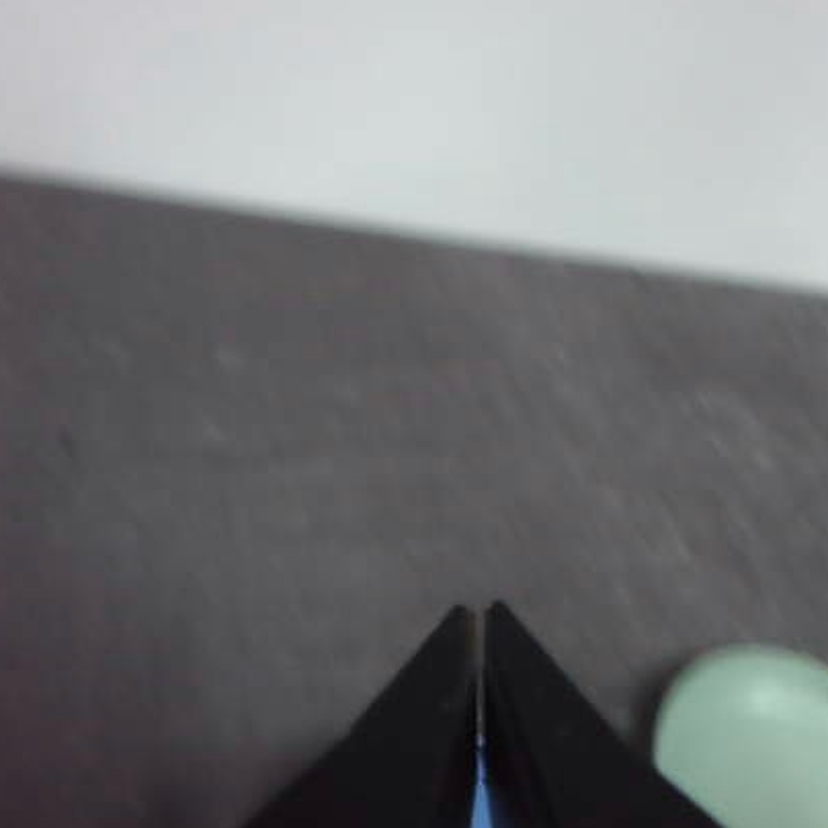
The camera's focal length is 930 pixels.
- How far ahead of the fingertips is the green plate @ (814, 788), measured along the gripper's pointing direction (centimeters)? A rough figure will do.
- I'd say 29 cm.
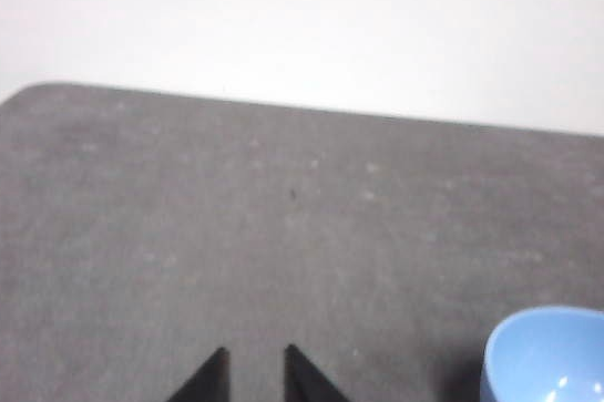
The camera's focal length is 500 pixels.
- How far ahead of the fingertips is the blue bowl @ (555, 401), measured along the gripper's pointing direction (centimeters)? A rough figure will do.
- I'd say 12 cm.
